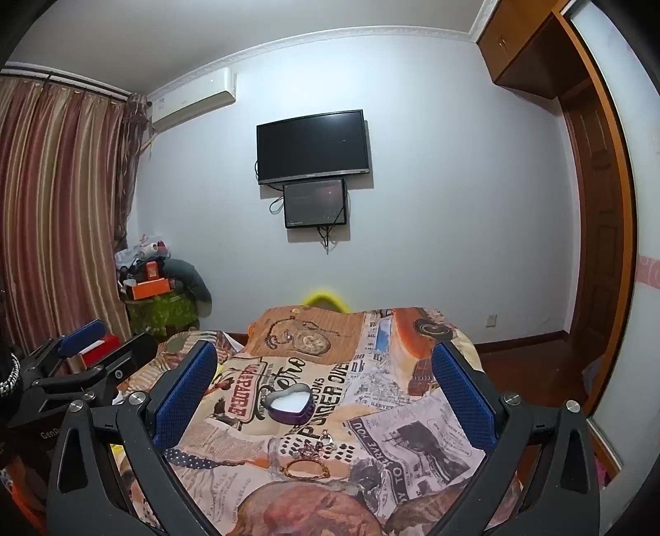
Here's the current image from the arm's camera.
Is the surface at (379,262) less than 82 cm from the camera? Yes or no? No
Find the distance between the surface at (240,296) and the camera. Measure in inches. 72.5 in
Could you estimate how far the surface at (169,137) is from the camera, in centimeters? 174.2 cm
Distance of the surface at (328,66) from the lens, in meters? 1.423 m
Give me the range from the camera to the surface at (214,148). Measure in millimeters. 1686 mm
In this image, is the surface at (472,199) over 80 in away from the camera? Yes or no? No
